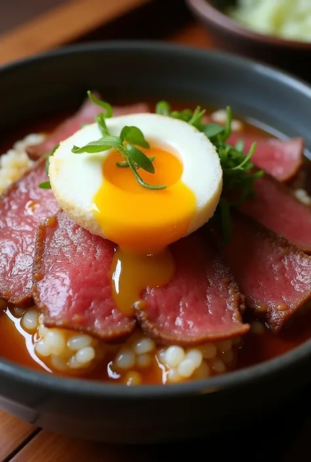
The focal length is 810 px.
Seen from the camera, the poached egg seen at (139, 204) lies at a depth of 27.4 centimetres.
From the viewpoint of this photo, the egg white seen at (156, 132) is 30.1 centimetres away.
Seen from the camera, the runny egg yolk seen at (143, 223) lies at a depth of 27.0 centimetres.
